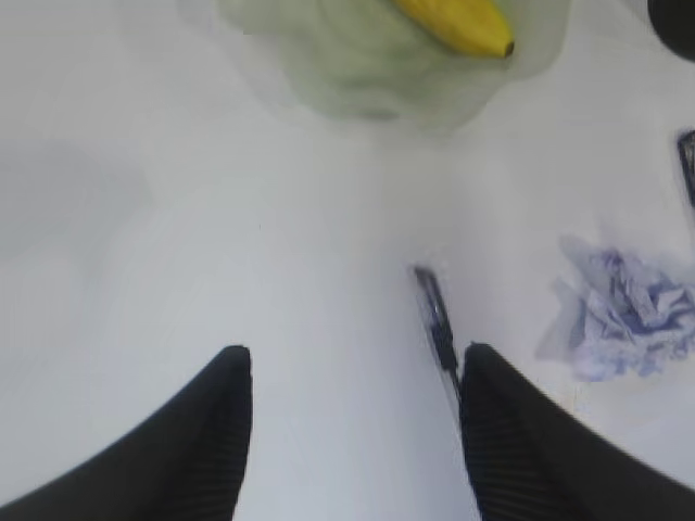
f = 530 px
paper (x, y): (624, 315)
